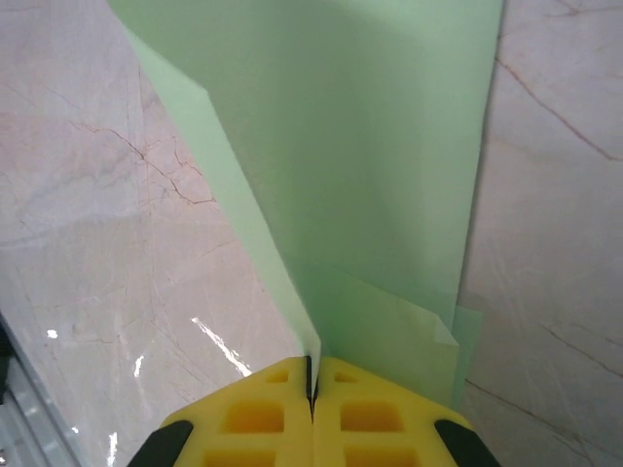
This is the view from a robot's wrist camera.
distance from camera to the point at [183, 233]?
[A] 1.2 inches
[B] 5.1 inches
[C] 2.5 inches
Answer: B
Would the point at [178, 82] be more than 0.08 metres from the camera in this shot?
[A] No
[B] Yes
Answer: B
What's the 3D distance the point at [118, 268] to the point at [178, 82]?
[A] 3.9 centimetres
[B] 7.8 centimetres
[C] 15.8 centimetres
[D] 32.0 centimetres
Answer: B
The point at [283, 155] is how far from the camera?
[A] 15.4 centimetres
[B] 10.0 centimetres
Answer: B
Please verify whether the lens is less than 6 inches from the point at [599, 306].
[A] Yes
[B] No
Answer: A
